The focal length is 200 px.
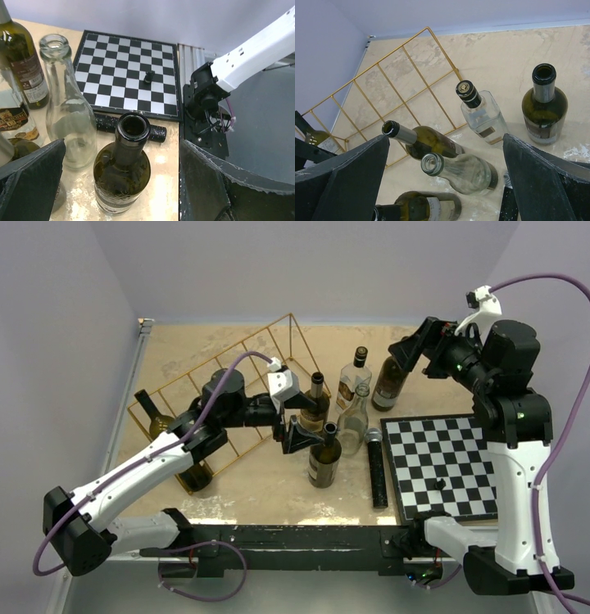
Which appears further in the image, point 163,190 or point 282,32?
point 163,190

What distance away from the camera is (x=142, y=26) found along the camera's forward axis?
0.669m

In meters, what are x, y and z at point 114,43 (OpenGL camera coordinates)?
(-0.108, 0.218, -0.640)

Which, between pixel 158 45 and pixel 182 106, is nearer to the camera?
pixel 182 106

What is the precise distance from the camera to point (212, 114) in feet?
1.664

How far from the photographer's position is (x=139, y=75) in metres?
0.578

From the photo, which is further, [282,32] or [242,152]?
[242,152]

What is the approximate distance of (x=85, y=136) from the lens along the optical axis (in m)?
0.316

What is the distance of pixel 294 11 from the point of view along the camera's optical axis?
1.100 ft

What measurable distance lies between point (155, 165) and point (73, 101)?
0.269m

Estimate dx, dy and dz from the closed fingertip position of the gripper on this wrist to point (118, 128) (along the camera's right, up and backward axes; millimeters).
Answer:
(-5, 10, -16)

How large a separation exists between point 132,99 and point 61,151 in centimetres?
39.5

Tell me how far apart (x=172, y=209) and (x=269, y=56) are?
0.344 meters

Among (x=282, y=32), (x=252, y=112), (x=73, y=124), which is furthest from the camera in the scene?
(x=252, y=112)

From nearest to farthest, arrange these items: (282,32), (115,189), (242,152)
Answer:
(115,189) → (282,32) → (242,152)

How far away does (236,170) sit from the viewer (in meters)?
0.093

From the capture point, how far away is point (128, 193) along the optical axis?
0.750 feet

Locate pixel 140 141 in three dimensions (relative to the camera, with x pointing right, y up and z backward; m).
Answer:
(-0.006, -0.025, -0.162)

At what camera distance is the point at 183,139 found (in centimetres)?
50.3

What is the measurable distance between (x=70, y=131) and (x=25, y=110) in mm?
104

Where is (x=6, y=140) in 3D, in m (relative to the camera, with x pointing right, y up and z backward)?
(-0.138, -0.030, -0.182)

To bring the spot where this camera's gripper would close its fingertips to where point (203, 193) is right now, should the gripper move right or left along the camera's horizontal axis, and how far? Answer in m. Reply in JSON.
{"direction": "right", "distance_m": 0.048}

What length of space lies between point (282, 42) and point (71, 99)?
345 millimetres

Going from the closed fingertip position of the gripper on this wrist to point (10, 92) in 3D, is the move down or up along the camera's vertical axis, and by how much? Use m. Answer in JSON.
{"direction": "up", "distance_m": 0.053}

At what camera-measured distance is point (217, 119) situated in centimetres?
52.1

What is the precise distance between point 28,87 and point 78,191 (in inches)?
9.55

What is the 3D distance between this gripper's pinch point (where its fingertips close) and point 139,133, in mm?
27
